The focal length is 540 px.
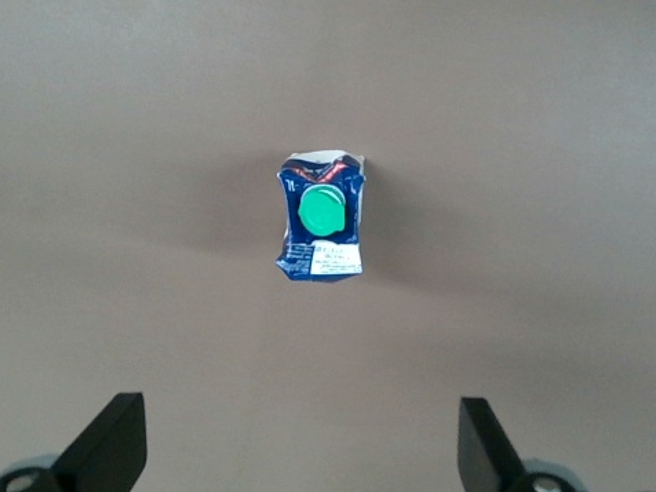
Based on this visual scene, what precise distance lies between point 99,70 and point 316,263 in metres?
0.34

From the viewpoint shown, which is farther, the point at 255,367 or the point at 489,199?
the point at 255,367

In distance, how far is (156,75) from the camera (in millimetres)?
531

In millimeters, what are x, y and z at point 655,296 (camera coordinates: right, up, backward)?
(347, -54, -555)

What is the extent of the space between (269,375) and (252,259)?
5.24 inches

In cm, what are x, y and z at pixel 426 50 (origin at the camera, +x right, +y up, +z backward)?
(9.7, 19.2, -51.1)

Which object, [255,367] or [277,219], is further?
[255,367]

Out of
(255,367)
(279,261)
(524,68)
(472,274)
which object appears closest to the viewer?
(279,261)

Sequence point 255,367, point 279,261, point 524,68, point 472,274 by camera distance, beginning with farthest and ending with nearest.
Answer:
1. point 255,367
2. point 472,274
3. point 524,68
4. point 279,261

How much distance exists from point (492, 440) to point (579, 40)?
494 mm

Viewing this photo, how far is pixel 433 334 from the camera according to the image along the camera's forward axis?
57.9 centimetres

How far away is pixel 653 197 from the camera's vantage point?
1.742 ft

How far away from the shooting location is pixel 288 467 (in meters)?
0.63

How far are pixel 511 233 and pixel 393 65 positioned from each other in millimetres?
211

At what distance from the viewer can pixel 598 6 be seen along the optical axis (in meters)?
0.49

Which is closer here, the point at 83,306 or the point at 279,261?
the point at 279,261

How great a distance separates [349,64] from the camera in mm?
518

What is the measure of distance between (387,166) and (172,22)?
25.7 centimetres

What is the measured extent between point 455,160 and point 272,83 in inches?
7.88

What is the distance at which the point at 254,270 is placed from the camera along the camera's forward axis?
0.57m

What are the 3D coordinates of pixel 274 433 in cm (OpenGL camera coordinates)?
(-6.0, -21.2, -61.8)

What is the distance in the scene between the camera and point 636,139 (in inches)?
20.42

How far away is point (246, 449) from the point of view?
0.63 meters
